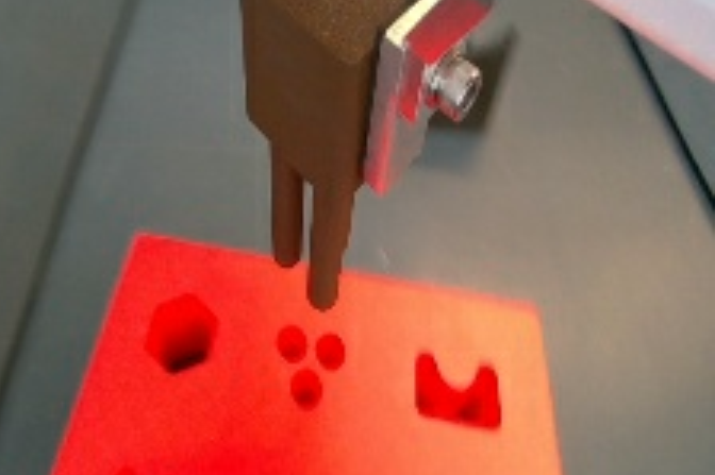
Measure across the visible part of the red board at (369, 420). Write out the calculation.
Physical size ≈ 23.3 cm
Edge pixels: (71, 420), (553, 420)
Size in the image = 553 − 71 = 482 px
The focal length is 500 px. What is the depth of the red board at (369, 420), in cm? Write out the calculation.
Distance from the camera = focal length × physical size ÷ size in the image = 500 × 23.3 ÷ 482 = 24.2 cm
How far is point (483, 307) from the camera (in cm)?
27.4
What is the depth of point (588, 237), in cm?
36.6
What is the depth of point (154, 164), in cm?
38.6
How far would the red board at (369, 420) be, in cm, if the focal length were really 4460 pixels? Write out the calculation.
Distance from the camera = focal length × physical size ÷ size in the image = 4460 × 23.3 ÷ 482 = 215.6 cm
